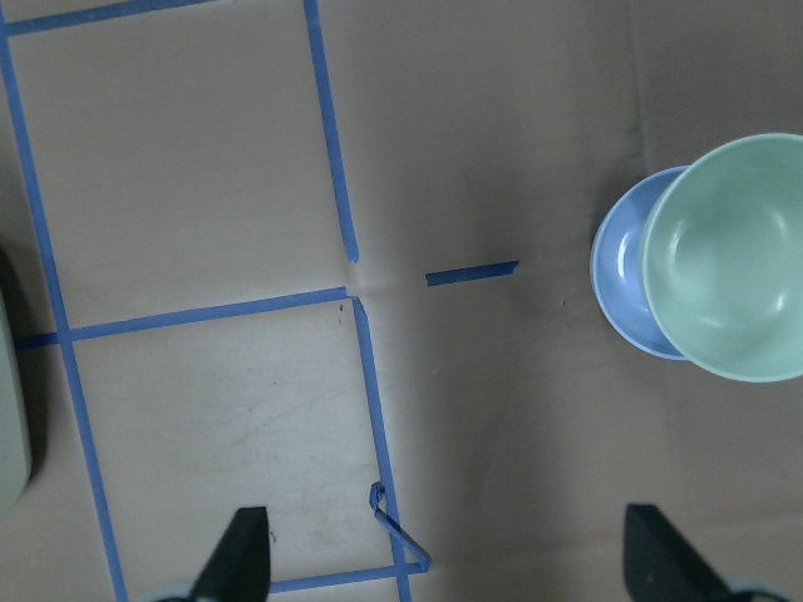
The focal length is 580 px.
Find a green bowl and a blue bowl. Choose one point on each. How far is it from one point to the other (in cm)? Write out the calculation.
Green bowl: pixel (723, 231), depth ≈ 43.2 cm
Blue bowl: pixel (615, 251), depth ≈ 43.6 cm
Difference across the image ≈ 8.0 cm
Depth difference = 43.6 - 43.2 = 0.4 cm
Total distance = √(difference across the image² + depth difference²) = √(8.0² + 0.4²) = 8.0 cm
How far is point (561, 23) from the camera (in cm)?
43.8
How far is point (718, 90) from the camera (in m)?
0.442
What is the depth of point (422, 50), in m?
0.442
